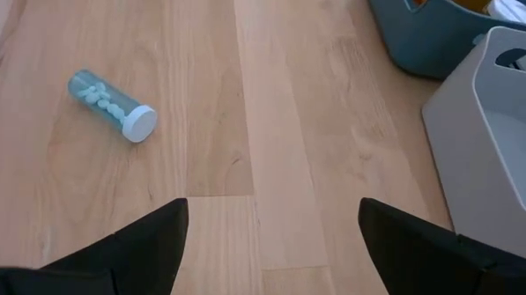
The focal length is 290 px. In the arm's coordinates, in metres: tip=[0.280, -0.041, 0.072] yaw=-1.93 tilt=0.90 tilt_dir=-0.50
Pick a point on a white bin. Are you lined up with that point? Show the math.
White bin: pixel (474, 111)
Going straight down, the gripper lands at: (238, 255)
Gap right in the picture ≈ 0.169 m
Gap up in the picture ≈ 0.100 m
Picture right, in the arm's axes = (cos(yaw), sin(yaw)) = (cos(-1.93), sin(-1.93)) = (-0.352, -0.936)
Picture up, in the arm's axes = (-sin(yaw), cos(yaw)) = (0.936, -0.352)
Move = gap right · picture right + gap up · picture up = 0.169 · (-0.352, -0.936) + 0.100 · (0.936, -0.352) = (0.034, -0.193) m
New position = tip + move = (0.280, -0.041) + (0.034, -0.193) = (0.314, -0.234) m
Distance to move = √(0.034² + (-0.193)²) = 0.196 m
Lined up (within 0.02 m)? 0.196 ≥ 0.02, so no
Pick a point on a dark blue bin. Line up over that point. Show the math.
Dark blue bin: pixel (431, 31)
Going straight down, the gripper lands at: (238, 255)
Gap right in the picture ≈ 0.163 m
Gap up in the picture ≈ 0.188 m
Picture right, in the arm's axes = (cos(yaw), sin(yaw)) = (cos(-1.93), sin(-1.93)) = (-0.352, -0.936)
Picture up, in the arm's axes = (-sin(yaw), cos(yaw)) = (0.936, -0.352)
Move = gap right · picture right + gap up · picture up = 0.163 · (-0.352, -0.936) + 0.188 · (0.936, -0.352) = (0.119, -0.219) m
New position = tip + move = (0.280, -0.041) + (0.119, -0.219) = (0.399, -0.260) m
Distance to move = √(0.119² + (-0.219)²) = 0.249 m
Lined up already (within 0.02 m)? 0.249 ≥ 0.02, so no
